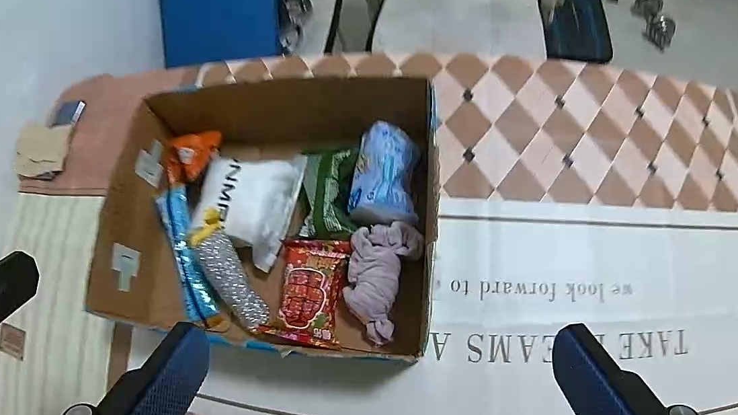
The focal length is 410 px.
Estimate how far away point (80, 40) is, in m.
0.624
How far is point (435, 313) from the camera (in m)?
0.402
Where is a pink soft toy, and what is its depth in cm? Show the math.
Pixel: (380, 247)
Opposite edges: (360, 320), (394, 223)
Size in pixels = √((394 - 360)² + (320 - 223)²) = 103 px
Actual size ≈ 9.4 cm
Depth = focal length · actual size / size in pixels = 410 · 9.4 / 103 = 37.4 cm
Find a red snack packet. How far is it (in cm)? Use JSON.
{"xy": [313, 280], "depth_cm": 38.0}
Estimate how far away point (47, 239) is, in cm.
48.7
